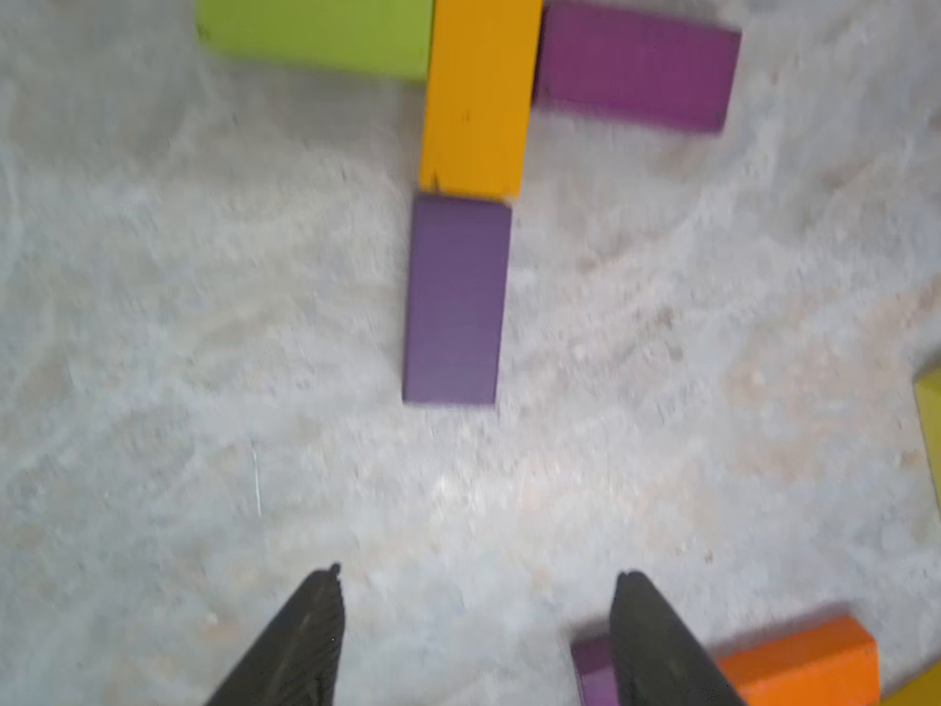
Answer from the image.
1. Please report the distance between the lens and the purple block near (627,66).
15.8 cm or so.
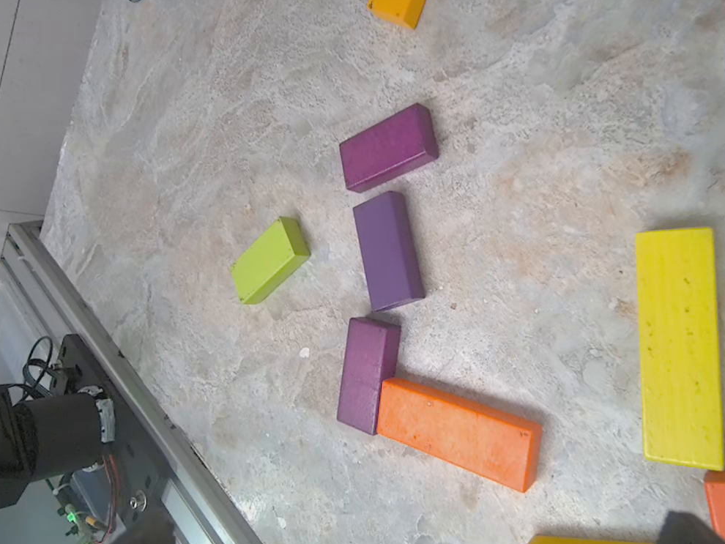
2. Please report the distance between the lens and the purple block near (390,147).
29.3 cm or so.
